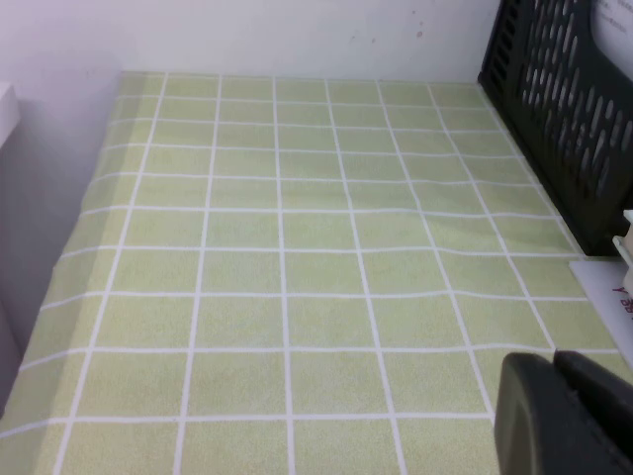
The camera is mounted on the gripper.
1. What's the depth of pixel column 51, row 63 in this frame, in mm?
Pixel column 51, row 63 sits about 547 mm away.
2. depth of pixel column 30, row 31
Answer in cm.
Roughly 52.6 cm.
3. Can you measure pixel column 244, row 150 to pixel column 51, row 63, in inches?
The distance is about 8.6 in.
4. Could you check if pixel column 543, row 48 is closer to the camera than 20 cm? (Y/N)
N
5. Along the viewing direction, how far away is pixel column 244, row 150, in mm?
Pixel column 244, row 150 sits about 465 mm away.
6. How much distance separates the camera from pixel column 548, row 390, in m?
About 0.094 m from the camera.
